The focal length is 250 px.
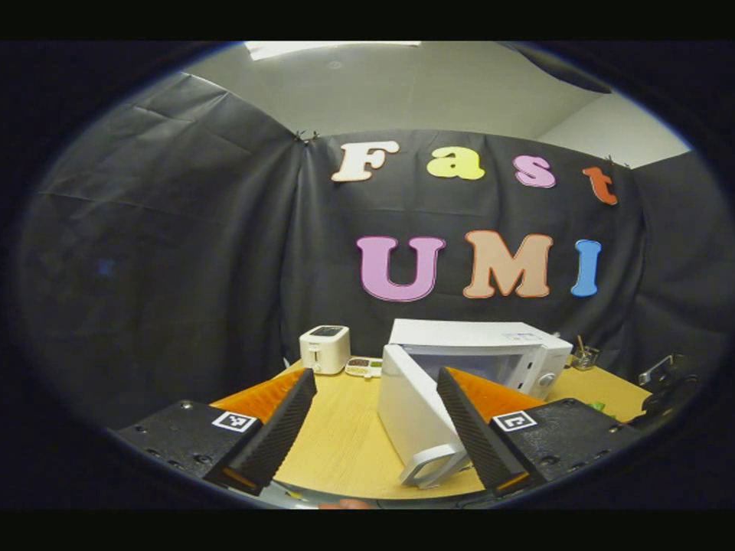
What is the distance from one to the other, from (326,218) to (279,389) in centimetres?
86.0

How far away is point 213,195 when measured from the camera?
649mm

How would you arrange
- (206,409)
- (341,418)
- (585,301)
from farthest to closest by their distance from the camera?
(585,301) → (341,418) → (206,409)

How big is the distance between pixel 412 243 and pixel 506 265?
0.36 meters

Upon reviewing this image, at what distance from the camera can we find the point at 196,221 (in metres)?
0.60

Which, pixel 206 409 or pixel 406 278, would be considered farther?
pixel 406 278

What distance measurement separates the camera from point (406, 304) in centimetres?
86.4

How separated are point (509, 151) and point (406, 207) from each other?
52.0 cm

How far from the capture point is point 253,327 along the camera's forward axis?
2.803ft

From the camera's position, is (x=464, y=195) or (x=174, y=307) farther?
(x=464, y=195)

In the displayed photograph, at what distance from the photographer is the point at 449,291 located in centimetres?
83.0

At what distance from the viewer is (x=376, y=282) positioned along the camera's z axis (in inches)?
34.66

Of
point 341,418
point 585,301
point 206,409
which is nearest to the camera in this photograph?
point 206,409

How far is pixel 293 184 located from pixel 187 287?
63.2 centimetres

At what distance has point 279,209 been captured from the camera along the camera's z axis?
3.003 ft

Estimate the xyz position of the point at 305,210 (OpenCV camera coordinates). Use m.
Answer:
(-0.245, -0.291, 0.915)

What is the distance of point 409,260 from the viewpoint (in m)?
0.85

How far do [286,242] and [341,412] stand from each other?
73.5 cm

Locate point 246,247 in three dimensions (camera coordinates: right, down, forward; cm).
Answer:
(-44.5, -11.9, 81.3)

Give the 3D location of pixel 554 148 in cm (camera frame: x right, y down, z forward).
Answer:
(79.8, -64.2, 68.1)

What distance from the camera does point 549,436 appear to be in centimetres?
4.5

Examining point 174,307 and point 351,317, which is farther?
point 351,317

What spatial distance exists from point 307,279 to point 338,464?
0.74 metres
